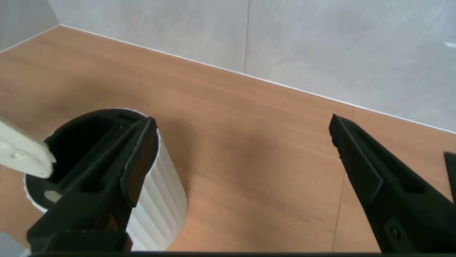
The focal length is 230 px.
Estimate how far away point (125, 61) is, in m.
0.772
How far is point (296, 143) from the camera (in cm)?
55.0
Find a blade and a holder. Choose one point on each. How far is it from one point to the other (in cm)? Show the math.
Blade: pixel (25, 153), depth ≈ 21.6 cm
Holder: pixel (159, 196), depth ≈ 30.6 cm
Gap in the image plane ≈ 12.0 cm
Depth gap = 30.6 − 21.6 = 9.0 cm
Straight-line distance = √(gap in the image plane² + depth gap²) = √(12.0² + 9.0²) = 15.0 cm
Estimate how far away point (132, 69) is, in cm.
74.7
